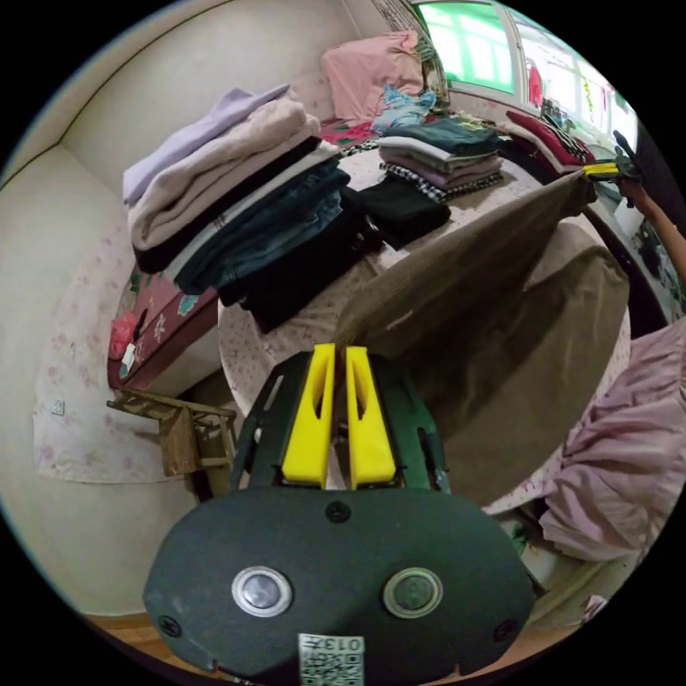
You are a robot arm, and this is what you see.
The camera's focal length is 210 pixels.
(1) What is the Euclidean distance between pixel (186, 411) and pixel (186, 349)? I need it in inches.
Solution: 17.9 inches.
(2) I'm checking: pixel (186, 411) further than 30 inches from the camera? Reply YES or NO.
Solution: YES.
(3) Camera-to-pixel (272, 204) range? I need it in inches.
Solution: 13.7 inches.
(4) Pixel (299, 222) — depth? I need it in inches.
Solution: 17.3 inches.
(5) Work out how far pixel (186, 349) is from the camera's viewpoint. I need it in inches.
Solution: 47.8 inches.
